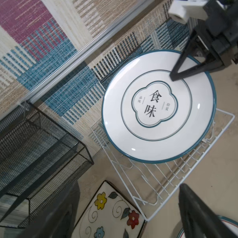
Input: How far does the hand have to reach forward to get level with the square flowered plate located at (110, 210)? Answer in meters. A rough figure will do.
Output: Measured along the approach axis, the fingertips are short of the square flowered plate located at (110, 210) by 0.20 m.
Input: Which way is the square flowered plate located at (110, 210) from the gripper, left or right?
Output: Measured against the claw, the square flowered plate located at (110, 210) lies left.
